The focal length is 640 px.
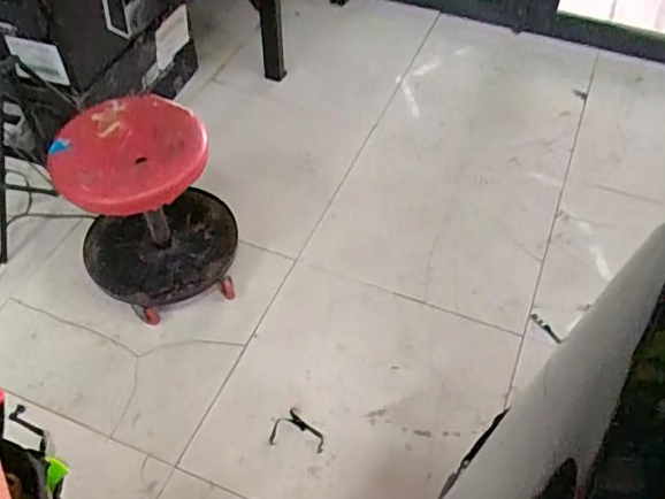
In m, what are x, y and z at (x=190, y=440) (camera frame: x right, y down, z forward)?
(-0.304, 0.410, 1.373)

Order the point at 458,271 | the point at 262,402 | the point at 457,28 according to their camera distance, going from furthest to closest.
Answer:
the point at 457,28 > the point at 458,271 > the point at 262,402

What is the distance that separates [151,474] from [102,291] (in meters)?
0.467

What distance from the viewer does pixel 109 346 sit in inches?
59.46

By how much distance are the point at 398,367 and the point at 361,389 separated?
0.103 metres

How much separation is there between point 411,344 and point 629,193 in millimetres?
886

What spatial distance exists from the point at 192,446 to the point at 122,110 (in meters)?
0.728

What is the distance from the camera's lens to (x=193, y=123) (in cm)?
134.2

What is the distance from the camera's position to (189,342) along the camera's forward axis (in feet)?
4.998

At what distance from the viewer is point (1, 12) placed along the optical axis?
4.854 ft

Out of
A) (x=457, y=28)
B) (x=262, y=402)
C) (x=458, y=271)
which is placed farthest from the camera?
(x=457, y=28)

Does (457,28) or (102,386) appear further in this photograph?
(457,28)

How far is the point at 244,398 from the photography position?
56.54 inches

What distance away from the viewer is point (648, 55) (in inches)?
92.03

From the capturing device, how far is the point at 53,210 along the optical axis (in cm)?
171.5

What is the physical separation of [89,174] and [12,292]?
0.489 metres

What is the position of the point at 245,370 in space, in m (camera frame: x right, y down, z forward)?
(-0.200, 0.280, 1.481)

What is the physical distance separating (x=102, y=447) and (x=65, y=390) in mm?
171

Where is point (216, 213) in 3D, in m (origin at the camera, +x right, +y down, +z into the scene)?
(-0.299, -0.094, 1.662)

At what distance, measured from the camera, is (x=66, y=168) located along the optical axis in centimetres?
128.1

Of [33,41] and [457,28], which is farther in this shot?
[457,28]

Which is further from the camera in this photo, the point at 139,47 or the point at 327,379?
the point at 139,47

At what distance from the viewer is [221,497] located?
1303mm
